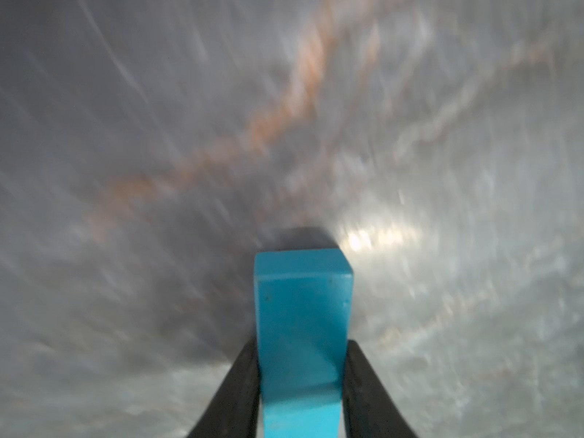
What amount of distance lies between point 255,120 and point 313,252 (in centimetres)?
4.2

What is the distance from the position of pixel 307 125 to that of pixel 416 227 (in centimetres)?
5.0

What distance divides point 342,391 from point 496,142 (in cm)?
9.2

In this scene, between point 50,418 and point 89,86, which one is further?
point 50,418

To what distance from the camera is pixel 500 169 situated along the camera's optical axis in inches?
3.14

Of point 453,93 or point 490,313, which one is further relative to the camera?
point 490,313

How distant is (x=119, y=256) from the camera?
79 millimetres

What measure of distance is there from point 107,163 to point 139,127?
14 millimetres

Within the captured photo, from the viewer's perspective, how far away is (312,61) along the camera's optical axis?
64 millimetres

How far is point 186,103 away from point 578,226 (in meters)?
0.142

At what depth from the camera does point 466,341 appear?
0.107 m

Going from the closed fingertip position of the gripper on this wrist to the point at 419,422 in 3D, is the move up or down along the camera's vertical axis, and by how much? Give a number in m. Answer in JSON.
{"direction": "down", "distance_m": 0.047}

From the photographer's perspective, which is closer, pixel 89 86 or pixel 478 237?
pixel 89 86

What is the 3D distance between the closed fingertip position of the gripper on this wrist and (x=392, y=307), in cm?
4.2

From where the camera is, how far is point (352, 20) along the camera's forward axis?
0.062m

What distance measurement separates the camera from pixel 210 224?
0.078 metres

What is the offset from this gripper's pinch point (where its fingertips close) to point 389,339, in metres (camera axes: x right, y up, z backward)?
(0.039, 0.003, -0.006)

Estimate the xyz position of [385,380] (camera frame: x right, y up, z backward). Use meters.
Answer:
(0.042, -0.068, -0.111)

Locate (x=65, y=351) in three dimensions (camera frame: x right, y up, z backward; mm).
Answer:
(-81, -44, -90)

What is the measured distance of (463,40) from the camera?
6.6cm

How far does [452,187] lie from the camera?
8.1 centimetres

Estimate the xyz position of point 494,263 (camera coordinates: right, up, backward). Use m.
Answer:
(0.078, -0.016, -0.093)

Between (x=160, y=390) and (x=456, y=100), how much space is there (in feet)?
0.471

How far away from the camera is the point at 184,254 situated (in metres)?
0.080

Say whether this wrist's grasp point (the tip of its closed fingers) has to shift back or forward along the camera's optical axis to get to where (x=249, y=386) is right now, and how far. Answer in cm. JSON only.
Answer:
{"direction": "back", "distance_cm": 2.0}
